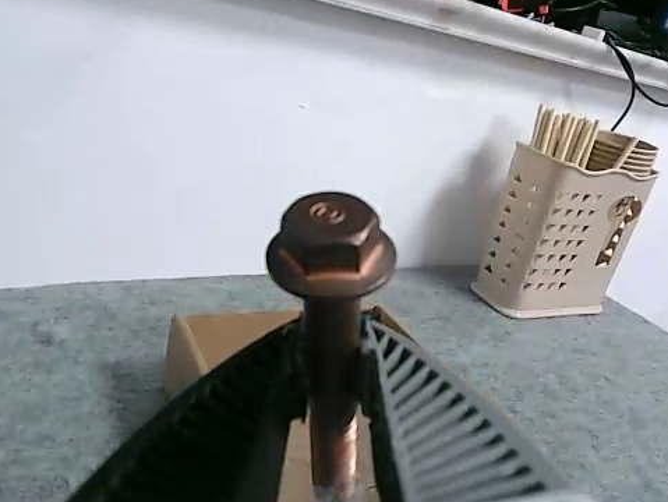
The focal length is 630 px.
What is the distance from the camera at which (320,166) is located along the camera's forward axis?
0.588m

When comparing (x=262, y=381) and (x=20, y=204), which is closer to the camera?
(x=262, y=381)

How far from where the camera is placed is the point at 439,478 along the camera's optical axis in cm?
8.5

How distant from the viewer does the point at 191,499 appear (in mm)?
86

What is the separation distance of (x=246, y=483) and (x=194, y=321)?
1.042 feet

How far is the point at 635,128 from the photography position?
796mm

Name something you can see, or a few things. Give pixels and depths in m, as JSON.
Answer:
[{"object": "copper bolt", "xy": [331, 250], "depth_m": 0.096}, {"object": "cream utensil holder", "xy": [565, 232], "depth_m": 0.615}]

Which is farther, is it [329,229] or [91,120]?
[91,120]

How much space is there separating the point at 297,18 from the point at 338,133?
0.112 meters

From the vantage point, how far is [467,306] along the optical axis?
0.646m

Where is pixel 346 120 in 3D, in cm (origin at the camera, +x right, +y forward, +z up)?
(1.2, 58.0, 12.1)

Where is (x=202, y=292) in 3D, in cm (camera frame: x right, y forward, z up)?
(-11.3, 54.7, -3.5)

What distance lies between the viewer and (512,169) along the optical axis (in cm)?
63.2

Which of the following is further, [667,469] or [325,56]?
[325,56]

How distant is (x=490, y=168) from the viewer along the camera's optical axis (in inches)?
27.88

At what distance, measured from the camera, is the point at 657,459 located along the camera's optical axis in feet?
1.513

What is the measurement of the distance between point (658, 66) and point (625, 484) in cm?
50.5

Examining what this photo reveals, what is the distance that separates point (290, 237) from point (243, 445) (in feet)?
0.107
